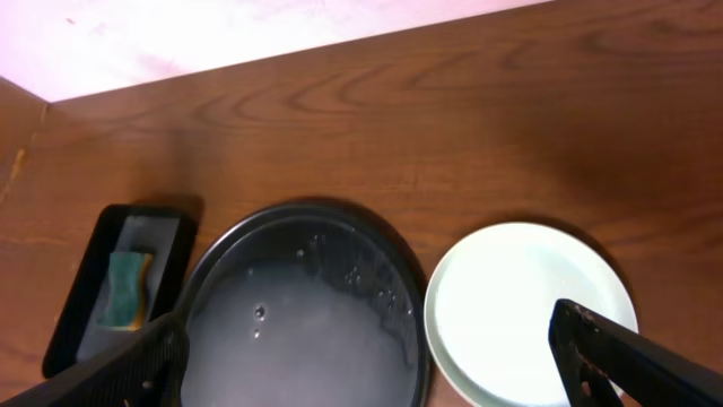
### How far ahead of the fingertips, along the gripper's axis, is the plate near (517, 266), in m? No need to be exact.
0.25 m

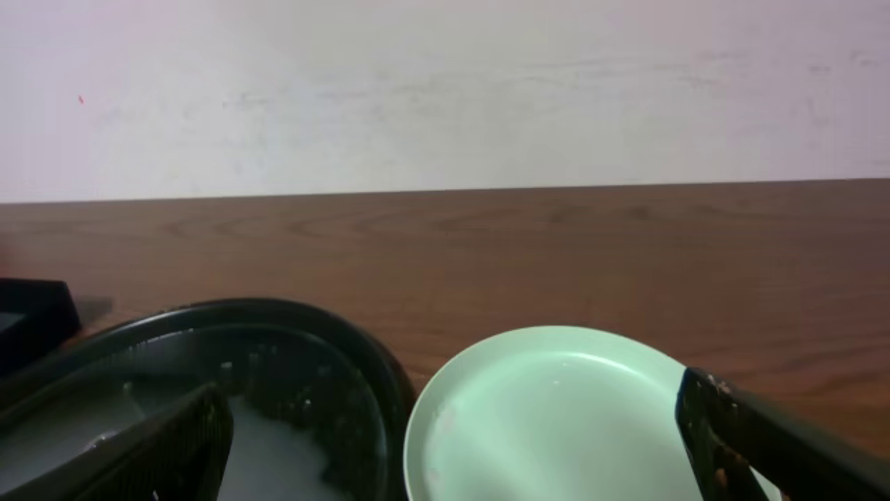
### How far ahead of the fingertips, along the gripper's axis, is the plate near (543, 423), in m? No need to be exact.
0.14 m

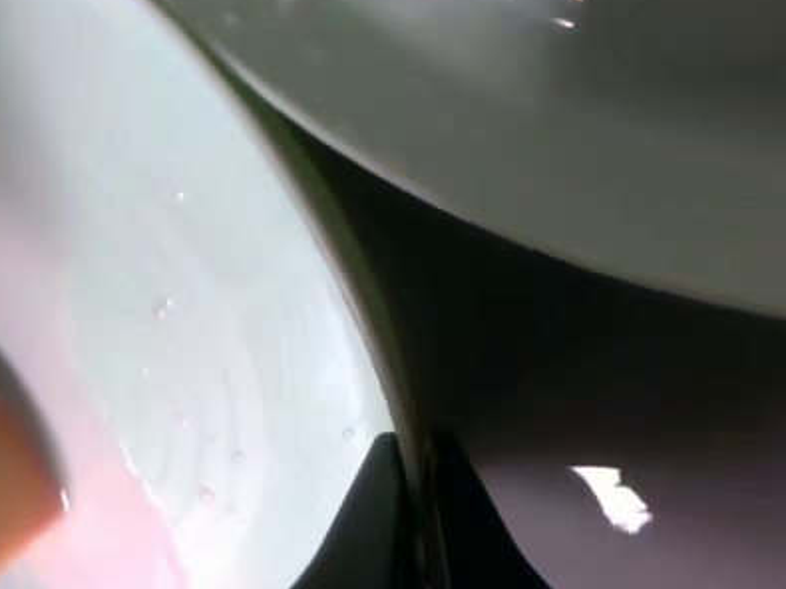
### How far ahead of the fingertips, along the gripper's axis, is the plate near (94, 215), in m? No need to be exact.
0.03 m

